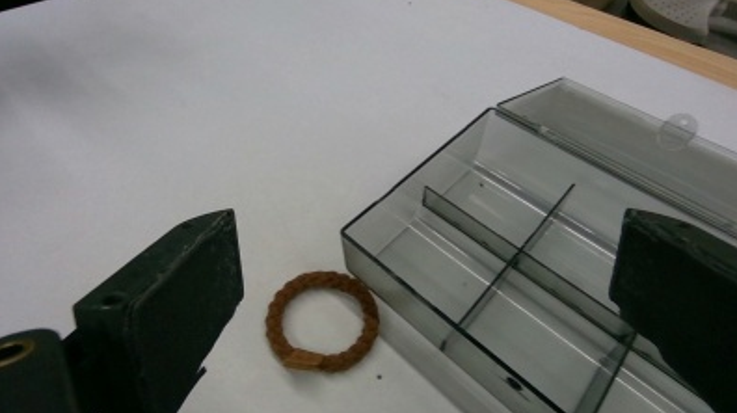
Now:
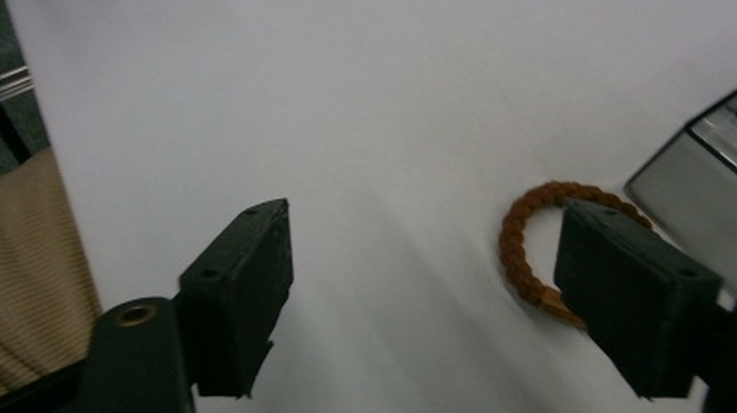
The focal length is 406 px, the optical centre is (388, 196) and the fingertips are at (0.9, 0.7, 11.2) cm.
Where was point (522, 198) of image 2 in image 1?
[282, 288]
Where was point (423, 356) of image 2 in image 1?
out of view
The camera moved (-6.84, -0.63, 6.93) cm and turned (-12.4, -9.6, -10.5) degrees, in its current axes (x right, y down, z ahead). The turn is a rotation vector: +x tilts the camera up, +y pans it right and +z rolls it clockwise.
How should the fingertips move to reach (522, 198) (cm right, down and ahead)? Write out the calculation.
In image 1: (282, 288)
Lens distortion: small
Without the rotation = (282, 288) rotated by (12.4, 9.6, 10.5) degrees = (347, 184)
Disparity in x = 347 − 522 = -175 px
Pixels from centre = 347 − 388 = -41 px
Depth = (focal length × move right − pixels from centre × move ahead) / disparity = (406 × (-6.84) − (-41) × 6.93) / (-175) = (-2777.04 − (-284.13)) / (-175) = -2492.91 / (-175) = 14.2 cm
Right of the camera = (x − centre x) × depth / focal length = (522 − 388) × 14.2 / 406 = 4.7 cm
Down from the camera = (y − centre y) × depth / focal length = (198 − 196) × 14.2 / 406 = 0.1 cm
Offset = (right, down, depth) − fingertips = (4.7, 0.1, 14.2) − (0.9, 0.7, 11.2) = (3.8, -0.6, 3.0) cm
Is that point where the fingertips would close? no
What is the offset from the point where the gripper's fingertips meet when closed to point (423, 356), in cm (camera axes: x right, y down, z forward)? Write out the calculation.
In image 1: out of view, so can't triangulate
Depth ≈ 12.4 cm
Right of the camera = (x − centre x) × depth / focal length = (423 − 388) × 12.4 / 406 = 1.1 cm
Down from the camera = (y − centre y) × depth / focal length = (356 − 196) × 12.4 / 406 = 4.9 cm
Offset = (right, down, depth) − fingertips = (1.1, 4.9, 12.4) − (0.9, 0.7, 11.2) = (0.2, 4.2, 1.2) cm
Is that point where the fingertips would close? no
